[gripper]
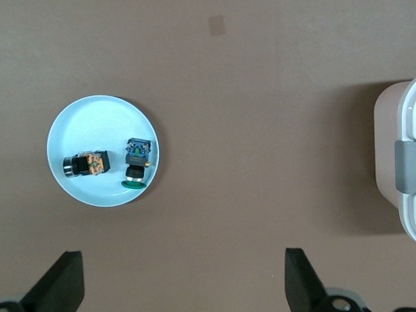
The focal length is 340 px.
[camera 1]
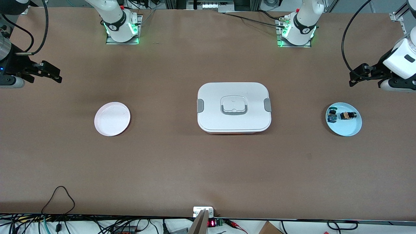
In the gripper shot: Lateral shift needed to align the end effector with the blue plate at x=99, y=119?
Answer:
It comes to 170mm to the left.
